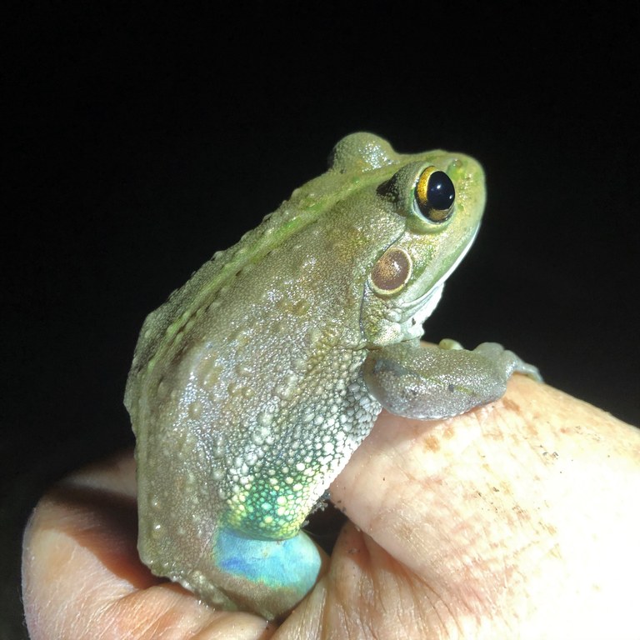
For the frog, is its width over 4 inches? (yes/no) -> no
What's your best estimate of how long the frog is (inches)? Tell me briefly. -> 2.8 inches or so.
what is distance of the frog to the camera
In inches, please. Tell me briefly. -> Roughly 3.7 inches.
